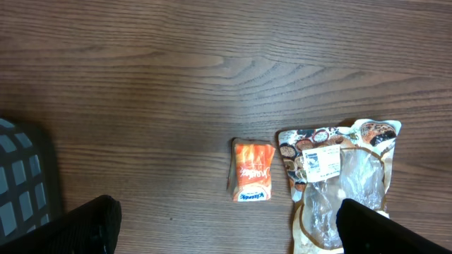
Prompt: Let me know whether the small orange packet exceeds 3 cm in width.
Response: Yes.

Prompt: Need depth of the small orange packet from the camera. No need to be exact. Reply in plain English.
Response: I'd say 28 cm.

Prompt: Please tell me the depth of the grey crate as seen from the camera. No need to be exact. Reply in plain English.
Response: Looks like 23 cm.

